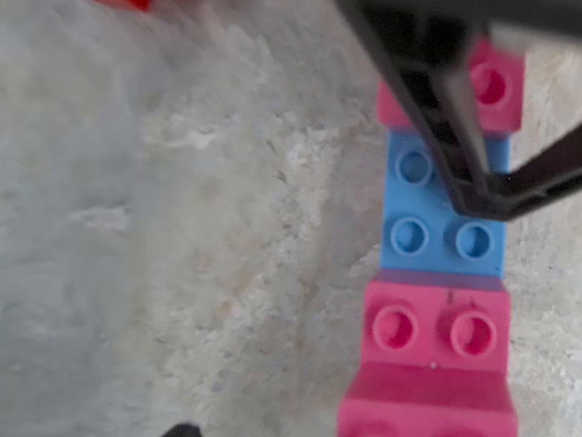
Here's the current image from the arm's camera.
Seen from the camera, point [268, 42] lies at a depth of 17.2 cm.
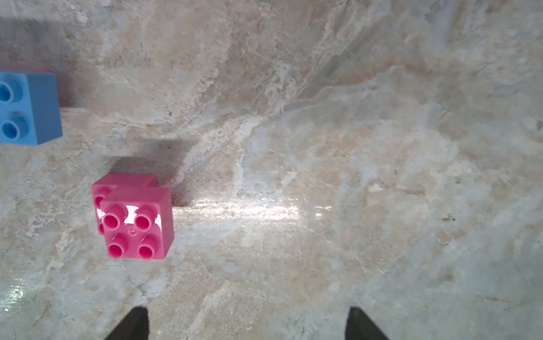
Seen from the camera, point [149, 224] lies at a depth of 14.0 cm.
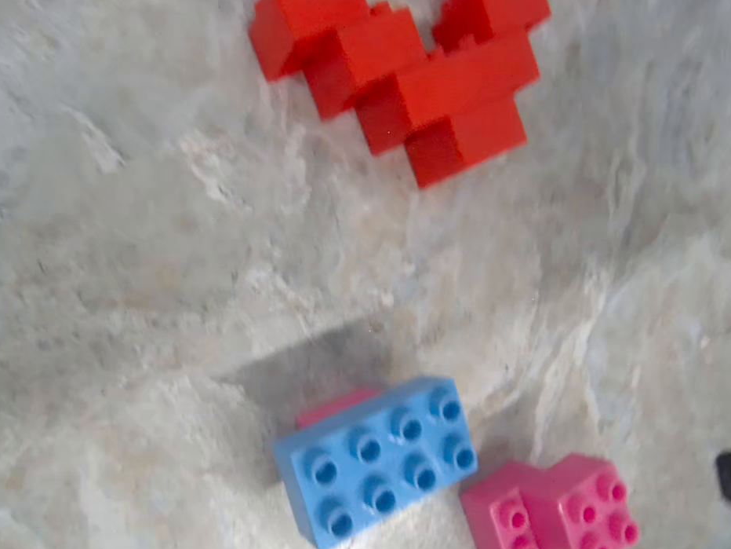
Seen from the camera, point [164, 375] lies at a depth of 17.6 cm.
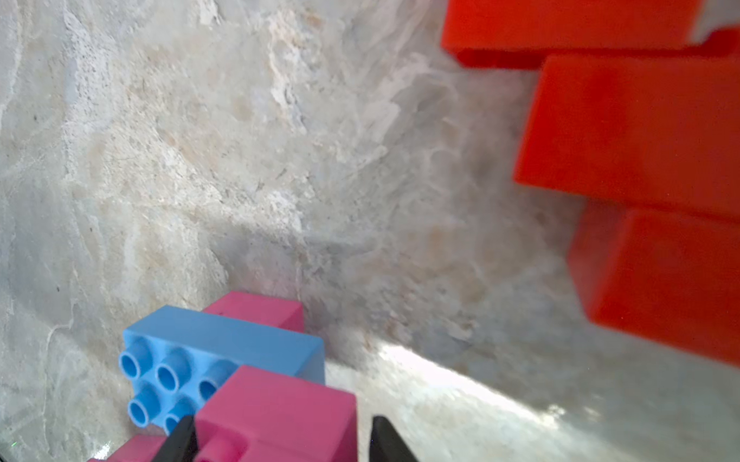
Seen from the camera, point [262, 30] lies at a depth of 10.9 cm.
